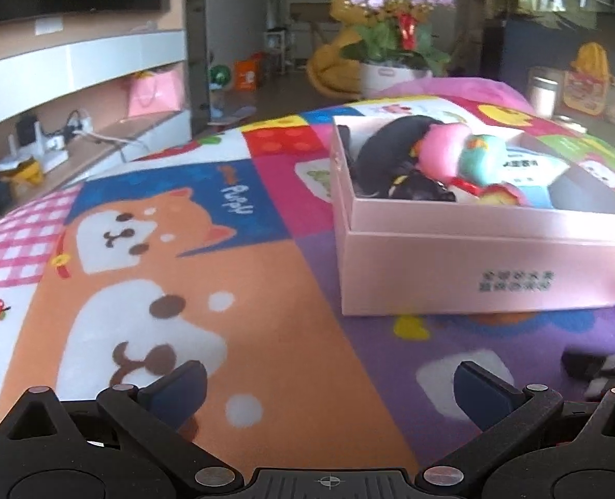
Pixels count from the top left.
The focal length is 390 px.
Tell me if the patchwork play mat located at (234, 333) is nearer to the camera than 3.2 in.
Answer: no
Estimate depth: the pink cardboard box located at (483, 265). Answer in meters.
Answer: Maybe 0.191 m.
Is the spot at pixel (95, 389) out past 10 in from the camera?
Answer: no
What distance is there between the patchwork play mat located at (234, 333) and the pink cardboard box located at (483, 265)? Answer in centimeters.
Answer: 13.8 cm
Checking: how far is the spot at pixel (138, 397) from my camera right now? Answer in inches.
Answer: Its depth is about 3.7 in.
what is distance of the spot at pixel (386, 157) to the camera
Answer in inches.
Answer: About 11.8 in from the camera.
